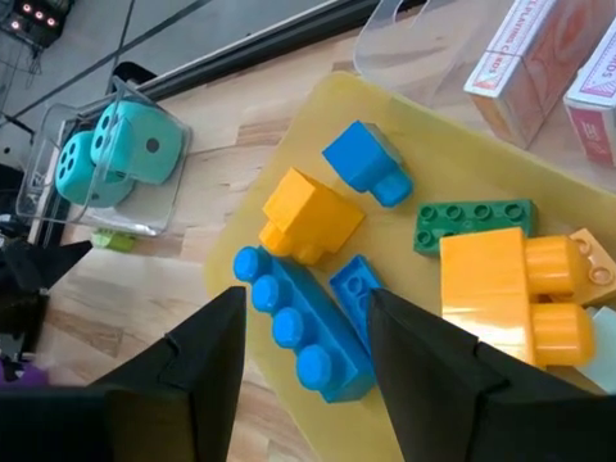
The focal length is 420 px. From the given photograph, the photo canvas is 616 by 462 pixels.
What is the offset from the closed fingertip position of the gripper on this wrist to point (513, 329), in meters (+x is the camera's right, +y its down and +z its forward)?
(0.090, 0.024, 0.081)

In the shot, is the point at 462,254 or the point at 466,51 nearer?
the point at 462,254

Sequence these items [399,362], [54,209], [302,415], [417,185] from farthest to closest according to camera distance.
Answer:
[54,209]
[417,185]
[302,415]
[399,362]

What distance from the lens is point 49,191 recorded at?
29.80 inches

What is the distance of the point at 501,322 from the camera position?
7.65 inches

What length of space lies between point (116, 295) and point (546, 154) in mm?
494

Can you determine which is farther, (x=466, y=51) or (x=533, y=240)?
(x=466, y=51)

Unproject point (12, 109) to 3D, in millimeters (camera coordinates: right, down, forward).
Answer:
(-3504, -1442, 4594)

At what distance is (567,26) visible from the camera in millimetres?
225

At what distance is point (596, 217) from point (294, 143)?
0.610ft

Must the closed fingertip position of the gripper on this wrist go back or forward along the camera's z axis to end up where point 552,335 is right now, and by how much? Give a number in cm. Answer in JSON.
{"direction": "forward", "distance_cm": 7.3}

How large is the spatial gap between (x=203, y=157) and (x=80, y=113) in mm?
399

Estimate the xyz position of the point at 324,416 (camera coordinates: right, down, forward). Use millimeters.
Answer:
(10, 118, 265)

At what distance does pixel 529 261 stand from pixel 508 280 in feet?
0.041

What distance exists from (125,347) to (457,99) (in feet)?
1.446

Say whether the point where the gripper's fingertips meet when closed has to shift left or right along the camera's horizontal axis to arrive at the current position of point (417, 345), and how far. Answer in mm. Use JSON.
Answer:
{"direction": "right", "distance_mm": 20}

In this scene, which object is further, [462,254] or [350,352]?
[350,352]

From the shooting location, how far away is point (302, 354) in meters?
0.256

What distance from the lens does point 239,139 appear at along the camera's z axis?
1.469 ft

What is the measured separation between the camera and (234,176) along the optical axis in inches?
17.18

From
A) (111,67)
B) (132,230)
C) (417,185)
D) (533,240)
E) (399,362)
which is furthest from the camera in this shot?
(111,67)

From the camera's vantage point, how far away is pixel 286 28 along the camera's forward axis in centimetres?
42.2

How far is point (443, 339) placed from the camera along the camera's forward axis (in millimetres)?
77

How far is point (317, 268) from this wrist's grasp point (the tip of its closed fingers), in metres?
0.227

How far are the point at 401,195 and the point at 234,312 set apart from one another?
0.712ft

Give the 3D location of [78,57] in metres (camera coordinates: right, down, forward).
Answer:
(-2.136, -1.625, 3.681)

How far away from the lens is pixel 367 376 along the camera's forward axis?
25.7 cm
